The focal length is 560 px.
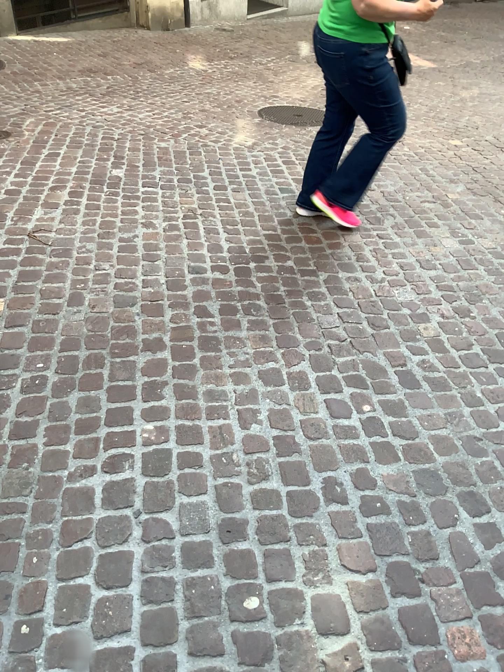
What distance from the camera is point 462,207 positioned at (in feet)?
11.4

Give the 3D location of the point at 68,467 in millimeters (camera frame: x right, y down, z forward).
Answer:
(-566, 408, 1708)

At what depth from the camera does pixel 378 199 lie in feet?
11.4

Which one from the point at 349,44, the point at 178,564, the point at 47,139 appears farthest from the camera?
the point at 47,139

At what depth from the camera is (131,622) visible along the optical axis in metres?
1.37

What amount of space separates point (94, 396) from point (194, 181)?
1.91m

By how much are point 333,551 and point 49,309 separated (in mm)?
1456

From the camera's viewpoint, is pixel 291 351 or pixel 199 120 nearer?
pixel 291 351

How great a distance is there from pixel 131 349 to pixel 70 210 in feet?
3.96

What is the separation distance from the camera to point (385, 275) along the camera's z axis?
2.72 m

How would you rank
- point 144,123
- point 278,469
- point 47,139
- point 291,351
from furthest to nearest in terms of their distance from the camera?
point 144,123 > point 47,139 > point 291,351 > point 278,469

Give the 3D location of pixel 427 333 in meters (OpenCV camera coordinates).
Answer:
(0.75, 0.00, 2.38)

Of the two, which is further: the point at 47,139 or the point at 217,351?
the point at 47,139

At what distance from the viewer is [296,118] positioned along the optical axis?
4.83 m

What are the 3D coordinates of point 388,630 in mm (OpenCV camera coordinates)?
(336, 734, 1384)

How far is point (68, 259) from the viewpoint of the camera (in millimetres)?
2568

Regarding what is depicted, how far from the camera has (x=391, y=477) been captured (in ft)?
5.78

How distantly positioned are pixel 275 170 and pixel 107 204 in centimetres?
122

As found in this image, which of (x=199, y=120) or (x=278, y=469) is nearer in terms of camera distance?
(x=278, y=469)

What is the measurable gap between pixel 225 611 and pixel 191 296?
136 centimetres

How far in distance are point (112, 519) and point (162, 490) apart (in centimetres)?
16

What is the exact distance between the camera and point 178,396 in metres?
1.97

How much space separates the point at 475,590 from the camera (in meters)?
1.49
